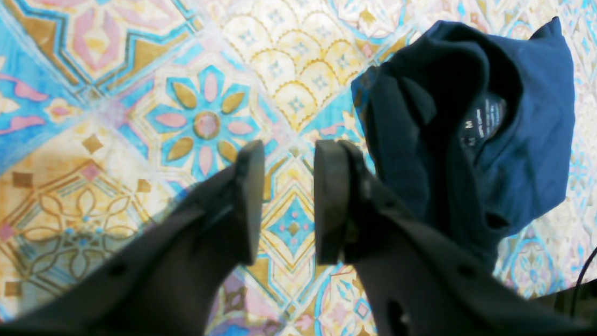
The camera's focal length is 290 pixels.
Of the surface at (103, 22) and the surface at (339, 330), the camera is closer to the surface at (103, 22).
The distance from the camera to the surface at (332, 255) comes out to 9.7 cm.
From where the picture was taken, the surface at (431, 52) is about 21.1 cm away.
In camera coordinates, the surface at (566, 253) has a depth of 35.3 cm.
From the lens, the surface at (341, 165) is about 9.4 cm away.
From where the picture was taken, the surface at (48, 175) is about 14.5 cm away.
